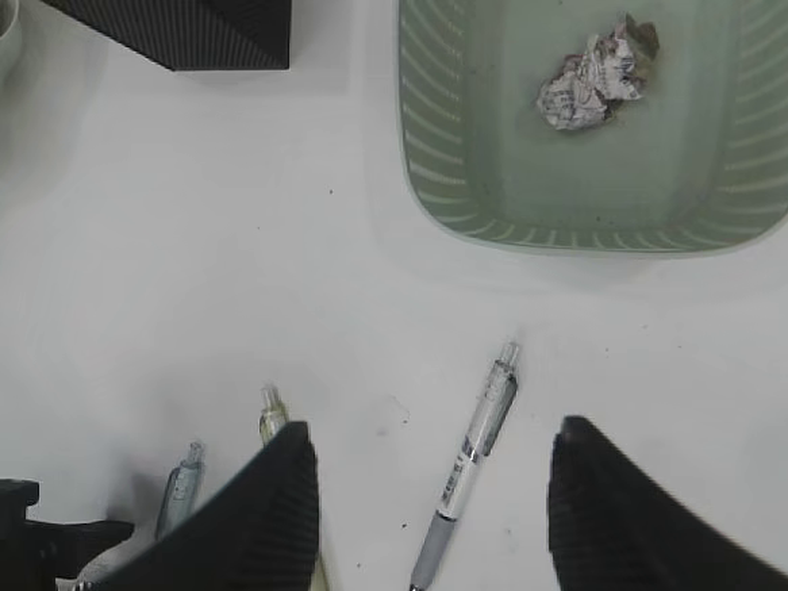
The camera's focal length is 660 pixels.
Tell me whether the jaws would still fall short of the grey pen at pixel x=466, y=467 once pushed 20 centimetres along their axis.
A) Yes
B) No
B) No
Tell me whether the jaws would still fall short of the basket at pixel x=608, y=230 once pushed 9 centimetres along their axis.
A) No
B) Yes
B) Yes
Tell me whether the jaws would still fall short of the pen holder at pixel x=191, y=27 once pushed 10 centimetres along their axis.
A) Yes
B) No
A) Yes
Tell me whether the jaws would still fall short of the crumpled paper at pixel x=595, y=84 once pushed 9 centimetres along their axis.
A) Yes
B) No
A) Yes
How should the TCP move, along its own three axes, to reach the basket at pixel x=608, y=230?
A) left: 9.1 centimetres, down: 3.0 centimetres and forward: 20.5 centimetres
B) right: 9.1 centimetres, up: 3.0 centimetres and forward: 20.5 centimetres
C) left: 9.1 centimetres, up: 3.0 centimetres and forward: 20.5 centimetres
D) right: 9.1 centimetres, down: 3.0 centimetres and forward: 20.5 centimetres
D) right: 9.1 centimetres, down: 3.0 centimetres and forward: 20.5 centimetres
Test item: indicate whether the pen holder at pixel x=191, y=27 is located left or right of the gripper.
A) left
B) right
A) left
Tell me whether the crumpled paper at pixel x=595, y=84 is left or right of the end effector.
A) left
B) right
B) right
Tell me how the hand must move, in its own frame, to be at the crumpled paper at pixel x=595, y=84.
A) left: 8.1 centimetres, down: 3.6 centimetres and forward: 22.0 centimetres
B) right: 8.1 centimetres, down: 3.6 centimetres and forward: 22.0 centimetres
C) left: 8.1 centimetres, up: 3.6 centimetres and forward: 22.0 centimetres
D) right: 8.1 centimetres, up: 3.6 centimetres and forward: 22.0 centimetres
D) right: 8.1 centimetres, up: 3.6 centimetres and forward: 22.0 centimetres
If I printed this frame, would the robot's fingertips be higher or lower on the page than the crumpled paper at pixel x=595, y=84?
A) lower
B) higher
A) lower
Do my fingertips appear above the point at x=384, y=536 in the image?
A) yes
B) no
A) yes
